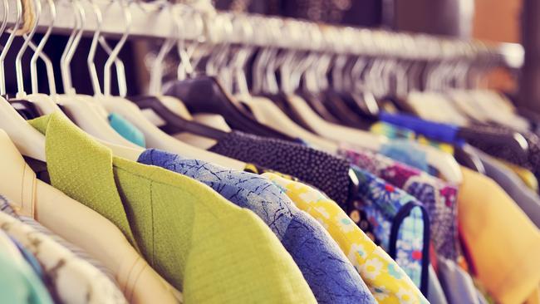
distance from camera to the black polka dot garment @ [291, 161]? Estimated at 1.1m.
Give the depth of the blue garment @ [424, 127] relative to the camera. Its depth is about 1.3m.
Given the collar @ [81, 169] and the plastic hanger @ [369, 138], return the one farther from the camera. The plastic hanger is the more distant one.
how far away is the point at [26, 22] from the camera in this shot Maybe 1.0m.
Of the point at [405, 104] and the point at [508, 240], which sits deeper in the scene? The farther one is the point at [405, 104].
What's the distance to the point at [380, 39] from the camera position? Approximately 1.5m.
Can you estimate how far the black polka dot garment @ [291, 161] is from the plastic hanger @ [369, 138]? approx 0.2m
